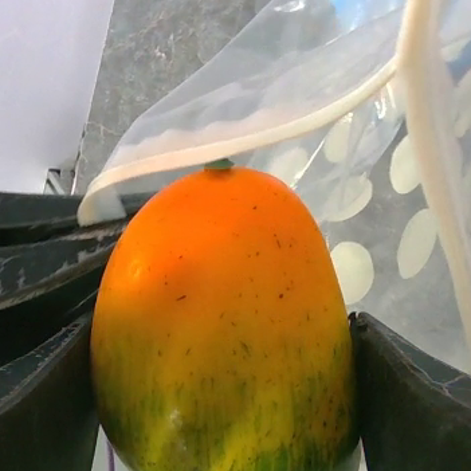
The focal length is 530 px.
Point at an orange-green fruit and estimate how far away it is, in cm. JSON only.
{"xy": [223, 345], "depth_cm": 10.3}
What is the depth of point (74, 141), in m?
0.729
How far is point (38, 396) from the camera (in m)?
0.089
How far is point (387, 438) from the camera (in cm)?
10.4
